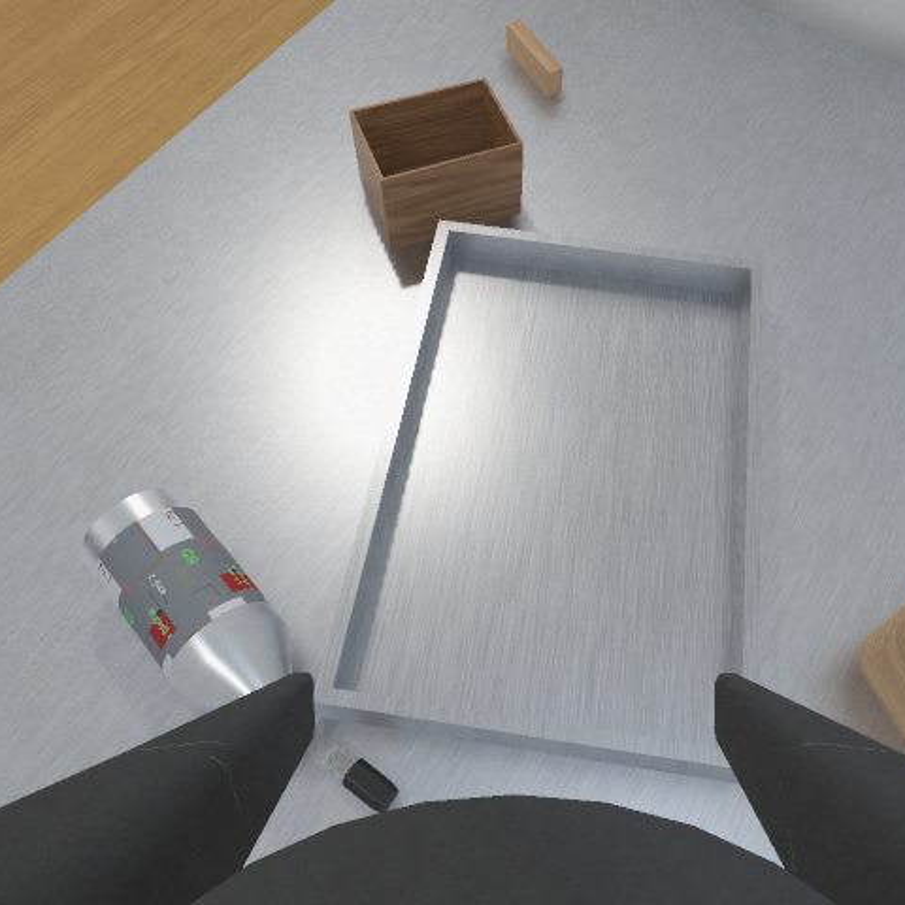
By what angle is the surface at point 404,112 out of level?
Roughly 90°.

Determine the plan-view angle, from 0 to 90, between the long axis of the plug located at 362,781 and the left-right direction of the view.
Roughly 37°.

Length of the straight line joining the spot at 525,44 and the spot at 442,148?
Roughly 12.6 centimetres.

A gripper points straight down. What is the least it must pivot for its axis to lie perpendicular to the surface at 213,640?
Roughly 3°.

